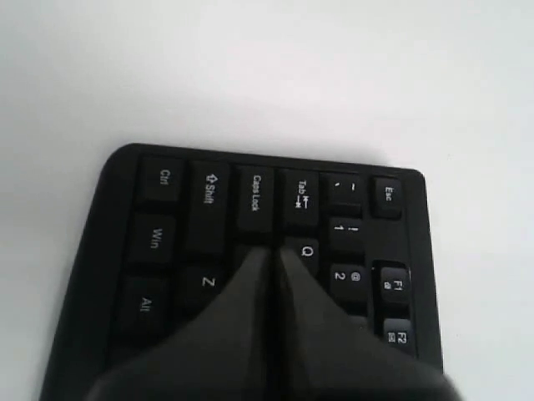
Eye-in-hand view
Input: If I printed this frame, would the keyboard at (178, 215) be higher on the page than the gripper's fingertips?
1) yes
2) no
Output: 1
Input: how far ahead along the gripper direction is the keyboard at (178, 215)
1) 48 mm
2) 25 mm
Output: 1
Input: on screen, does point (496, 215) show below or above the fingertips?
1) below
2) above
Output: 2
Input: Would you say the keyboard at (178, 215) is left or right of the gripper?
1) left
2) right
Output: 1
